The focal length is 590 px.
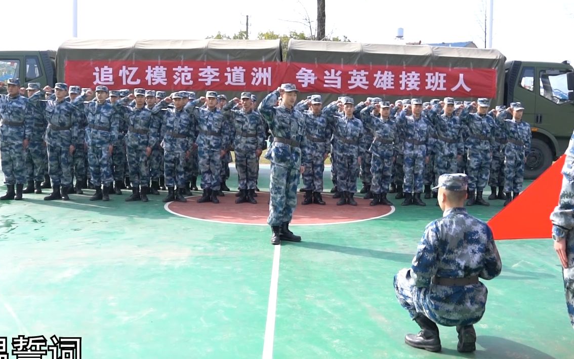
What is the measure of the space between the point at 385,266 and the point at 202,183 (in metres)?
4.78

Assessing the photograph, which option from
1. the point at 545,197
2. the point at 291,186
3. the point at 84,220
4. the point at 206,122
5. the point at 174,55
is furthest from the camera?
the point at 174,55

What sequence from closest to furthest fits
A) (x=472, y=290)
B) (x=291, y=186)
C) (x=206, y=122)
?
(x=472, y=290), (x=291, y=186), (x=206, y=122)

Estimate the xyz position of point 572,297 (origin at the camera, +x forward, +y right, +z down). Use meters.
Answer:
(3.19, 1.54, 0.64)

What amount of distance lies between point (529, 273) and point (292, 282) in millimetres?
2455

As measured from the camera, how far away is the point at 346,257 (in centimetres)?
637

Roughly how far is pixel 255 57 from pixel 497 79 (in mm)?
5255

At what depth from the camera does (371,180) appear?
405 inches

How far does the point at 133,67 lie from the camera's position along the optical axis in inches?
488

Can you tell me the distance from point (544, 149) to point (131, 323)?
38.1 ft

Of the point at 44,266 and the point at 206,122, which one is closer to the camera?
the point at 44,266

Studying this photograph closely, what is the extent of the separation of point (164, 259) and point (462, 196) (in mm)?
3538

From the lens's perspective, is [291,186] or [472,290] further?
[291,186]

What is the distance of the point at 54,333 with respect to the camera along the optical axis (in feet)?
13.3

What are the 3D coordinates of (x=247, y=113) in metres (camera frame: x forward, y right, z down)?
(10.13, -0.68, -1.13)

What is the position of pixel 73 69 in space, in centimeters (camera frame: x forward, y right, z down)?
(1238, -446, -230)

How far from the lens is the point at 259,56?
489 inches

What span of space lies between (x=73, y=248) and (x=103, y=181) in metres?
3.46

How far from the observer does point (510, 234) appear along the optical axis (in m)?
4.93

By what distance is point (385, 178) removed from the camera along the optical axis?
10021 millimetres

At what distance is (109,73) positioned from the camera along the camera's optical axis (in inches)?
488

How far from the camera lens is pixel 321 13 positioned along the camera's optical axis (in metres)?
19.2

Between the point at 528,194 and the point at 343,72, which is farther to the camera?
the point at 343,72
